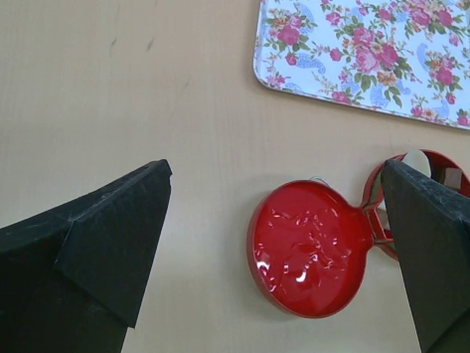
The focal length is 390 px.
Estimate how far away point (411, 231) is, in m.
0.12
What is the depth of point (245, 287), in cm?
33.0
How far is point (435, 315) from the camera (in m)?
0.10
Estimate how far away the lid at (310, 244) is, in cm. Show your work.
Real span ≈ 10.9 cm
Endpoints: (271, 299), (343, 199)
Span in pixels = √((343 - 271)² + (299 - 199)²) = 123 px
Distance = focal length · real span / span in pixels = 390 · 10.9 / 123 = 34.6 cm
